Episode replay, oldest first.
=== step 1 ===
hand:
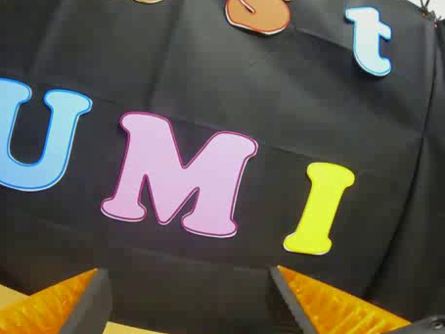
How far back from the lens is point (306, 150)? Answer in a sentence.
That's 855 millimeters.
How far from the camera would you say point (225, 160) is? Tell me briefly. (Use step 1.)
813 millimeters.
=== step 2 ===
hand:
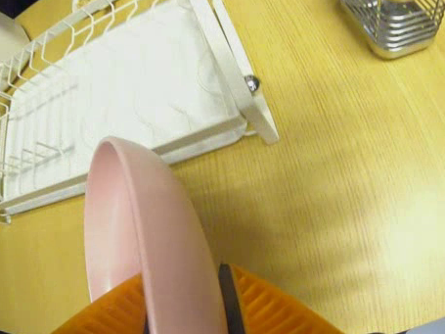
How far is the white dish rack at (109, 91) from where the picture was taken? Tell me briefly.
Estimated at 369 millimeters.
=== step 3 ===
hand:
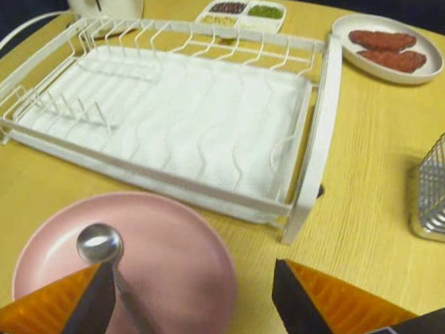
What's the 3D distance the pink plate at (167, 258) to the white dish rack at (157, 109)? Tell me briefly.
approx 207 millimeters
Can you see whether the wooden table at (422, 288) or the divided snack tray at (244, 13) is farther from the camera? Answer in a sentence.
I'd go with the divided snack tray.
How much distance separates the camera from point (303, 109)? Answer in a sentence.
I'd estimate 373 millimeters.
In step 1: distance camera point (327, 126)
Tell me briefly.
Somewhere near 864 millimeters.
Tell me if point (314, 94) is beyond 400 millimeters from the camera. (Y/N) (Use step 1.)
Y
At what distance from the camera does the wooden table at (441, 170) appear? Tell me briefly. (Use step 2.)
Around 232 millimeters.
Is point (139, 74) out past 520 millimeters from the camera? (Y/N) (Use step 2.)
N
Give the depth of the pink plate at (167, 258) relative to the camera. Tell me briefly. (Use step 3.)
Estimated at 265 millimeters.
